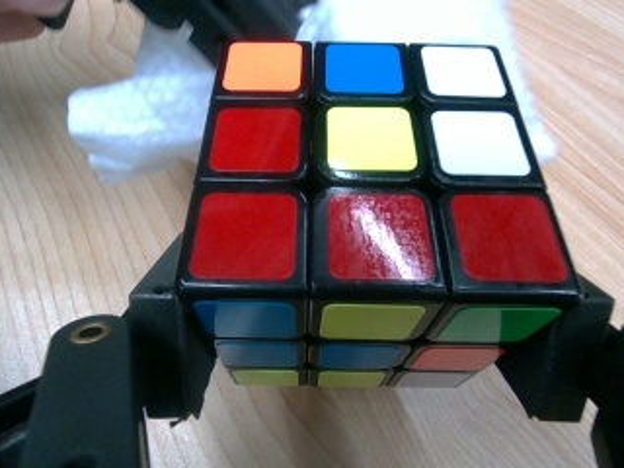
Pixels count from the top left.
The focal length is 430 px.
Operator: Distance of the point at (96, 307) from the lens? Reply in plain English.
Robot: The depth of the point at (96, 307) is 144 mm.
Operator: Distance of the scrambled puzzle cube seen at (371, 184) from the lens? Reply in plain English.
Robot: The depth of the scrambled puzzle cube seen at (371, 184) is 60 mm.
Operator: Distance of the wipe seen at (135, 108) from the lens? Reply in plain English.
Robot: The depth of the wipe seen at (135, 108) is 106 mm.
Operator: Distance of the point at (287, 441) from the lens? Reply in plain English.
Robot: The depth of the point at (287, 441) is 124 mm.
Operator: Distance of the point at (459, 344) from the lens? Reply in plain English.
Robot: The depth of the point at (459, 344) is 66 mm.
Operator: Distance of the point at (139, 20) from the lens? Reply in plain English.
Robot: The depth of the point at (139, 20) is 241 mm.
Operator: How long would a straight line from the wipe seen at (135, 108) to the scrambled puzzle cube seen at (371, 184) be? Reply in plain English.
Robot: The Euclidean distance from the wipe seen at (135, 108) to the scrambled puzzle cube seen at (371, 184) measures 74 mm.
